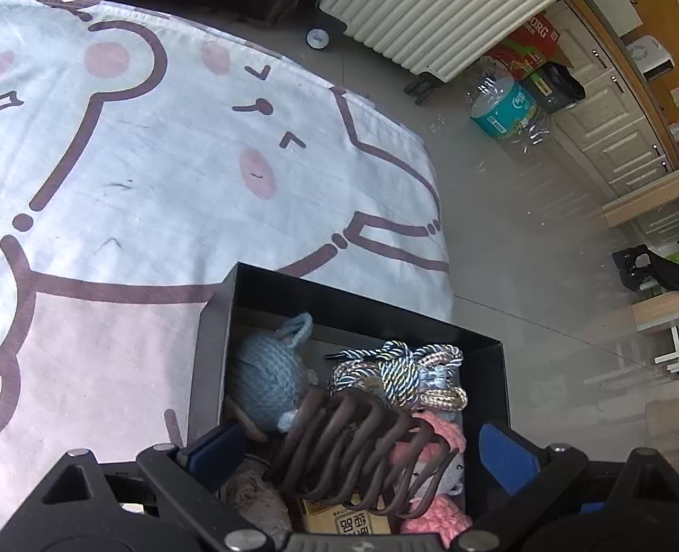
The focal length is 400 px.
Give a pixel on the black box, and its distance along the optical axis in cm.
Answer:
[215,339], 17.3 cm

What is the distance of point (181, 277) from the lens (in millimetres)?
228

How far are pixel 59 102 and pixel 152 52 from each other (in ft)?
0.32

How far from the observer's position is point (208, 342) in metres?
0.19

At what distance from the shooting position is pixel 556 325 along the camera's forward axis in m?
0.84

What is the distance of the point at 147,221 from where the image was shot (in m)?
0.23

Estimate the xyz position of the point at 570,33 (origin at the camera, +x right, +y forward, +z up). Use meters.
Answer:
(0.779, 1.026, 0.900)

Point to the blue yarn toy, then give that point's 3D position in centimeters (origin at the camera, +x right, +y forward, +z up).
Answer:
[271, 376], at (-3.2, 17.9, -4.6)

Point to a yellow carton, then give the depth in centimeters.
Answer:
[347, 522], 19.1 centimeters

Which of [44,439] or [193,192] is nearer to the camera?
[44,439]

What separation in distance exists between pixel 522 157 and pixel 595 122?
736 mm

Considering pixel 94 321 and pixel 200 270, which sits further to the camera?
pixel 200 270

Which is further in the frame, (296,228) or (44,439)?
(296,228)

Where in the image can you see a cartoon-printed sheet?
(126, 170)

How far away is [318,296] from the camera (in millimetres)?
207

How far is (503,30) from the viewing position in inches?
25.99

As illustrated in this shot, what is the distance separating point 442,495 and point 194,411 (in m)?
0.17

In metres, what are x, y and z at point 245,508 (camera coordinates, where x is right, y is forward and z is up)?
(-0.045, 0.153, -0.104)

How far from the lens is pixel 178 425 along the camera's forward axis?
192mm

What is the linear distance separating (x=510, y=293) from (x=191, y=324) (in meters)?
0.70

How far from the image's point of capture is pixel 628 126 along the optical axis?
134.1cm
